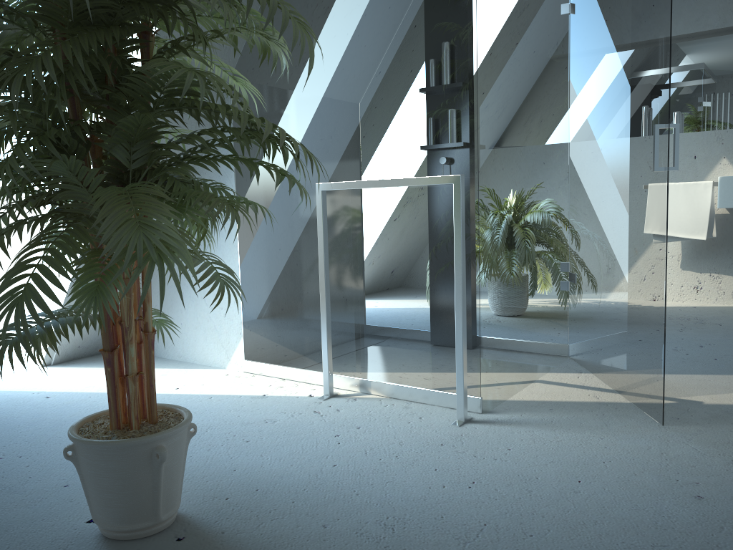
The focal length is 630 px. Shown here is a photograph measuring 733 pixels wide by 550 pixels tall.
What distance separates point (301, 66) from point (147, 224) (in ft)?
5.68

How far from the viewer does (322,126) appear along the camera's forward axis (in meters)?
2.60

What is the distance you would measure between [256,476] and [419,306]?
92 centimetres

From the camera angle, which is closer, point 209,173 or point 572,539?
point 572,539

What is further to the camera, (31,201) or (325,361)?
(325,361)

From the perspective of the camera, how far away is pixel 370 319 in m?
2.56

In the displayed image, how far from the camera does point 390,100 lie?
7.89 feet

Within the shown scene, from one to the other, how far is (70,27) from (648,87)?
5.88ft

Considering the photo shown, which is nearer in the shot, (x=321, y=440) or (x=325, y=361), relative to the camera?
(x=321, y=440)

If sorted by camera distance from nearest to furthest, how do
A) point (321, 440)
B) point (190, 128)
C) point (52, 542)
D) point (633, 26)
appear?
point (52, 542)
point (321, 440)
point (633, 26)
point (190, 128)

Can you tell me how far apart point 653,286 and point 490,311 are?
48.6 inches

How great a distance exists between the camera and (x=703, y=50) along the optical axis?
4529 millimetres

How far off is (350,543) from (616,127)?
6.07 feet

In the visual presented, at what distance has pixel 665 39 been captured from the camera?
2037 millimetres

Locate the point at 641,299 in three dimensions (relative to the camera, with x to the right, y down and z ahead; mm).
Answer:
(985, 89, 2277)

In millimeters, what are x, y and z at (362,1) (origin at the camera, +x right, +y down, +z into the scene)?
(-15, -1046, 2431)

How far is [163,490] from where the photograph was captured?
4.92 feet

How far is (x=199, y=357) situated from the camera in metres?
3.20

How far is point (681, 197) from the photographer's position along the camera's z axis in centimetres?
442

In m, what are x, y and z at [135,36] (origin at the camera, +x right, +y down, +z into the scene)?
(-0.93, -0.96, 2.55)

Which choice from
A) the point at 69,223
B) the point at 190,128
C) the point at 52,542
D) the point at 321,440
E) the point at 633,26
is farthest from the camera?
the point at 190,128

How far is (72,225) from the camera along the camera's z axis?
4.51ft

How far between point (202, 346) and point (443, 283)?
1.41 m
